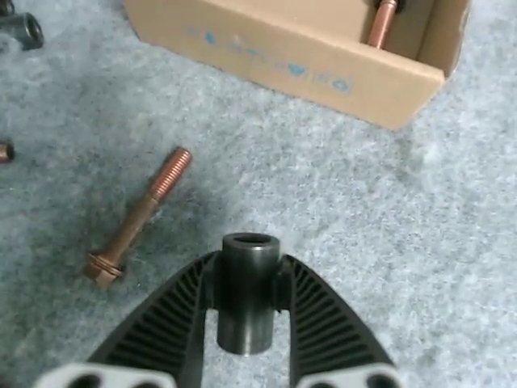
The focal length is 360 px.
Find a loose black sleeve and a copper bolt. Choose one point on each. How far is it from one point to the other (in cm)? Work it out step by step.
Loose black sleeve: pixel (24, 31), depth ≈ 18.8 cm
Copper bolt: pixel (141, 213), depth ≈ 17.3 cm
Difference across the image ≈ 11.5 cm
Depth difference = 18.8 - 17.3 = 1.5 cm
Straight-line distance = sqrt(difference across the image^2 + depth difference^2) = sqrt(11.5^2 + 1.5^2) = 11.6 cm
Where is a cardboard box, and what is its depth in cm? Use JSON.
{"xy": [283, 56], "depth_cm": 16.9}
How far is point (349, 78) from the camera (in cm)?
16.7
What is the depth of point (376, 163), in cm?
19.1
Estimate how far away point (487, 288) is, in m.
0.178
